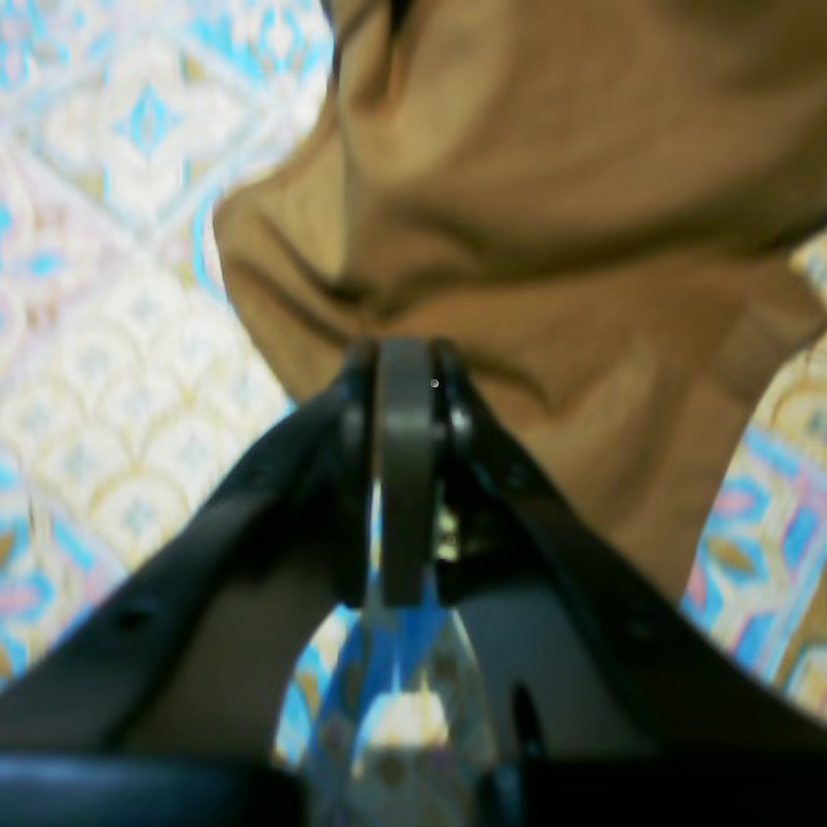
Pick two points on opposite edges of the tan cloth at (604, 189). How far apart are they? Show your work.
True size ≈ 20.7 cm
Edges: (337, 45), (822, 307)
Size in pixels = √((822 − 337)² + (307 − 45)²) = 551 px
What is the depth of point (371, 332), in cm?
22.7
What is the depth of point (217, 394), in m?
0.234
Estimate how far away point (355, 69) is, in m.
0.219
